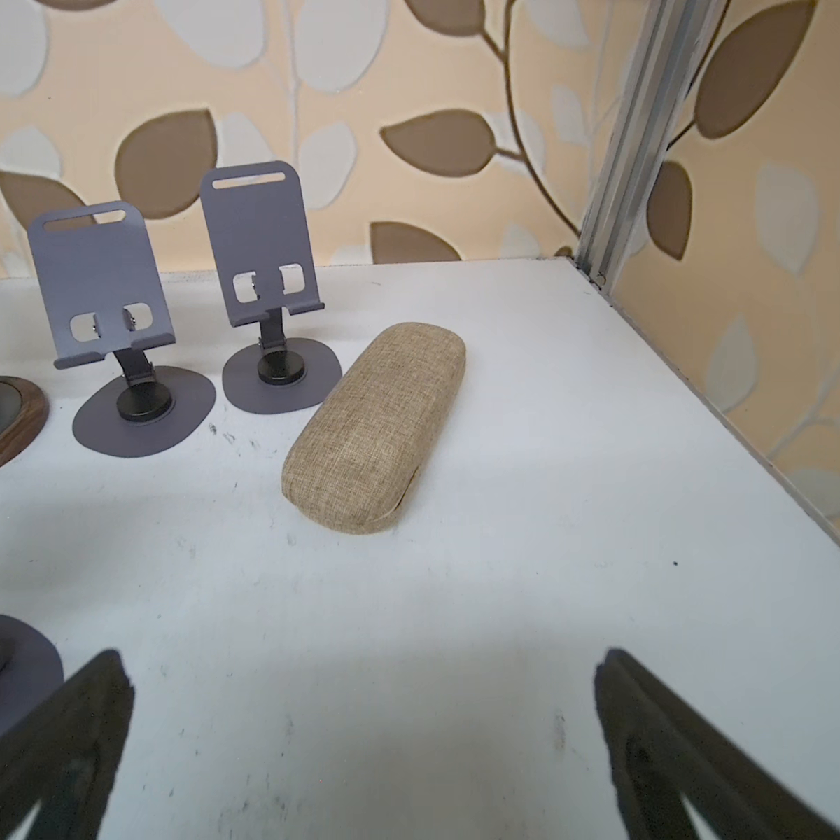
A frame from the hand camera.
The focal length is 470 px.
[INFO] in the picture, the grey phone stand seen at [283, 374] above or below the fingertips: above
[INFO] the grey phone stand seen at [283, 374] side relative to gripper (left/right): left
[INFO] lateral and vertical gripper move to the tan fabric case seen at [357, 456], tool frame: left 0.1 cm / down 3.2 cm
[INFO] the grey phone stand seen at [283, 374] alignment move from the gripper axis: left 5.3 cm / down 3.5 cm
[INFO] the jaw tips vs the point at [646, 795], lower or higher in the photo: higher
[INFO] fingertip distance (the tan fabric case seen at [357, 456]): 13.6 cm
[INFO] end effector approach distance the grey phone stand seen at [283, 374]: 23.8 cm
